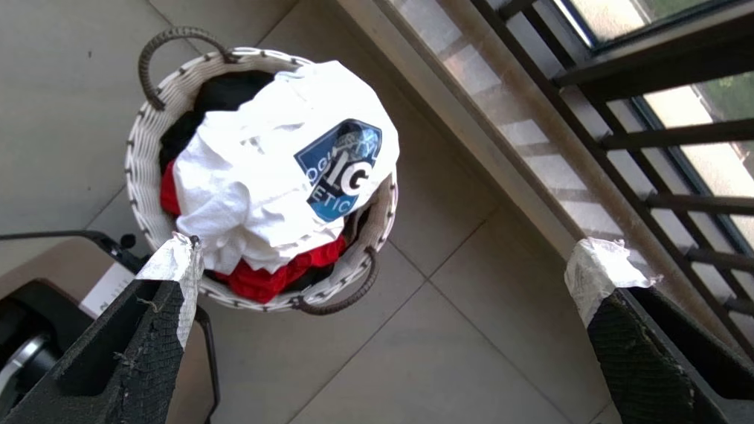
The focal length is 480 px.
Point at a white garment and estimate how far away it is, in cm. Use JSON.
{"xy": [285, 162], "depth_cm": 57.2}
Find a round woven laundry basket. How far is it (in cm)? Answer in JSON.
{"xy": [169, 97], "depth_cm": 68.5}
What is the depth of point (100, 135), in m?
0.997
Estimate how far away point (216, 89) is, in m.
0.705
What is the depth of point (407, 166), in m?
1.101
